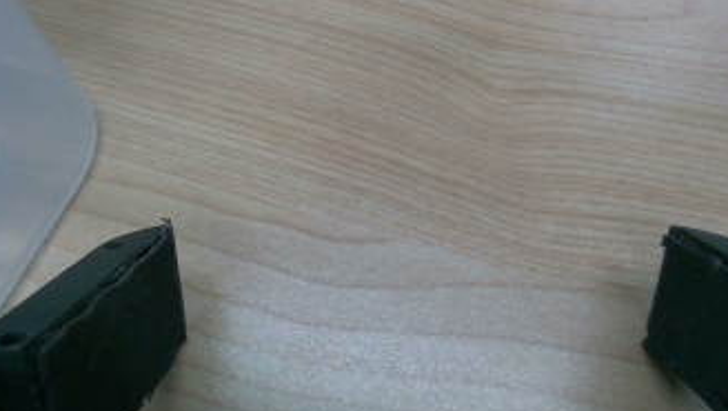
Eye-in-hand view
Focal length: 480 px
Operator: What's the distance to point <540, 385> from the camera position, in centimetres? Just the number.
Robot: 9.0
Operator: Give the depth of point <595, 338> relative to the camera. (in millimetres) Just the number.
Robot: 93
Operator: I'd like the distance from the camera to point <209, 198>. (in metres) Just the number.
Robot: 0.110
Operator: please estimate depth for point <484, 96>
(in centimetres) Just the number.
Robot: 12.2
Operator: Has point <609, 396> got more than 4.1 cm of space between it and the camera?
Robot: yes
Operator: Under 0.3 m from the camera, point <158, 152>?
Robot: yes
